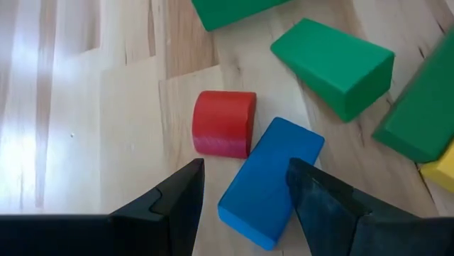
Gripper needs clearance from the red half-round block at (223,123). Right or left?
right
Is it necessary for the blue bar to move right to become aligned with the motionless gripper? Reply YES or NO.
NO
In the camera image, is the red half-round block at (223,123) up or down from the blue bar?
up
